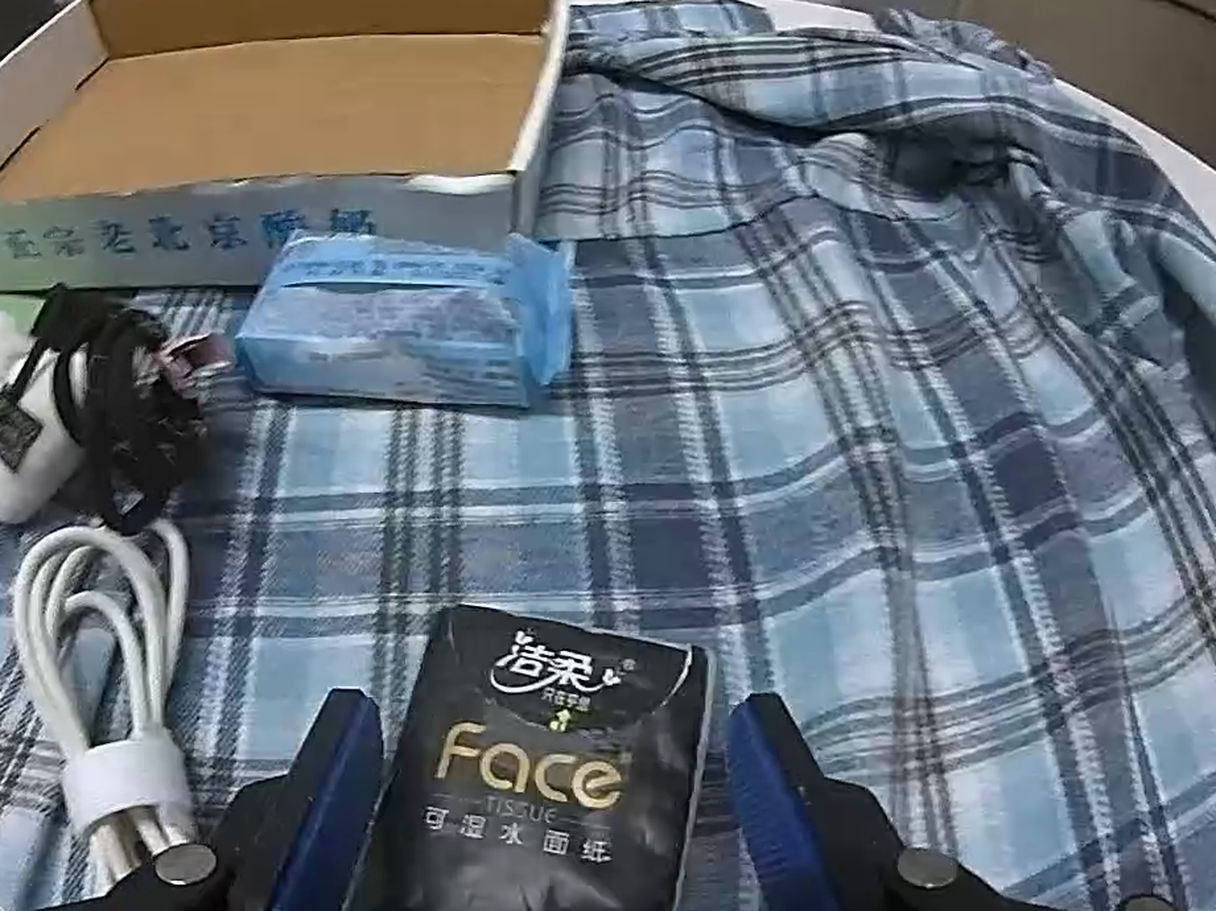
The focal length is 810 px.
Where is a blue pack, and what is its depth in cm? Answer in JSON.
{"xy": [369, 318], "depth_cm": 17.8}
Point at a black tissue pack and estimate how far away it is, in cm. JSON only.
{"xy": [531, 831], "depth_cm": 11.3}
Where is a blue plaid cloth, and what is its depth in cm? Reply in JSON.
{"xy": [927, 420], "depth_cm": 19.2}
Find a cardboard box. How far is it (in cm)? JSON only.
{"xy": [164, 134], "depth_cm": 27.8}
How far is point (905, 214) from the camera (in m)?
0.249
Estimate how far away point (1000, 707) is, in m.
0.144
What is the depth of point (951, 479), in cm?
18.0
